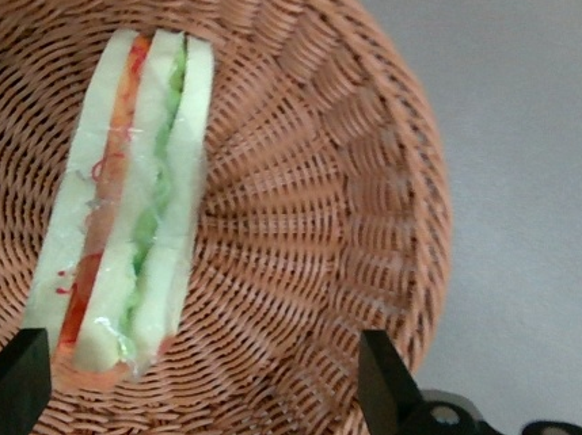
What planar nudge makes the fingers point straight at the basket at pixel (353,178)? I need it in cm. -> right 6.6, up 3.0
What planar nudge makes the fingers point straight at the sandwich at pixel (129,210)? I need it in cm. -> left 3.0, up 3.3
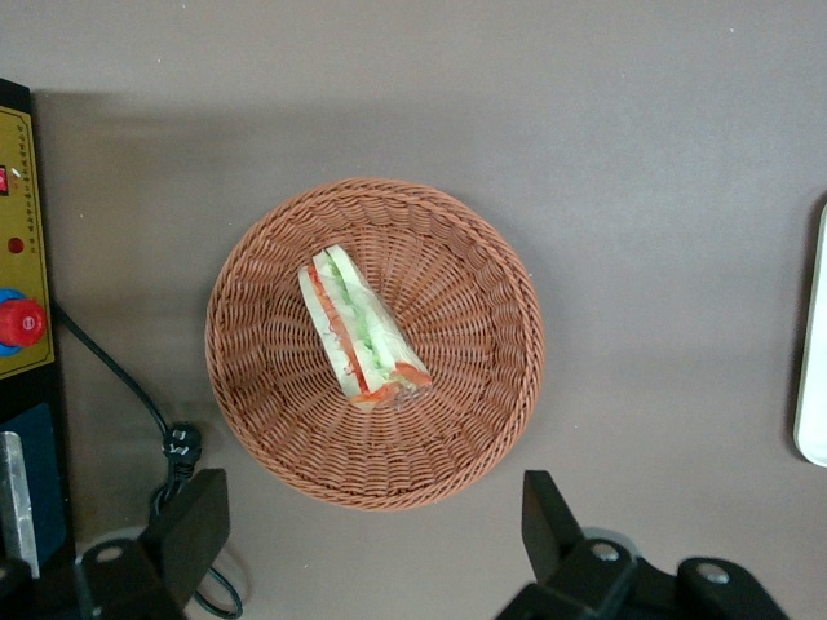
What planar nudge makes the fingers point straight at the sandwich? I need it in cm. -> left 3.0, up 0.6
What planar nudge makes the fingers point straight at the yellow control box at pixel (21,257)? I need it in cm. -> left 33.5, up 5.7
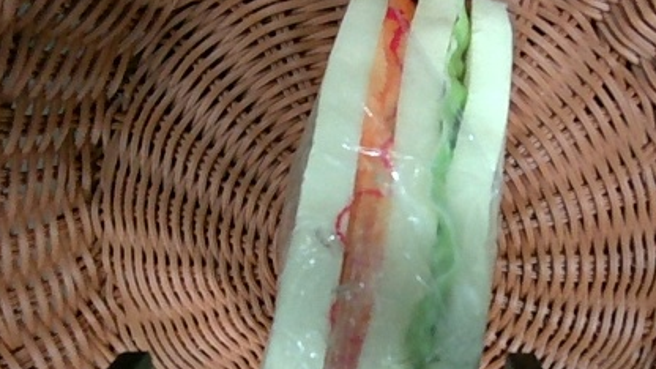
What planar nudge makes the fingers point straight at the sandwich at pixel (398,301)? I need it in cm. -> right 1.6, up 2.6
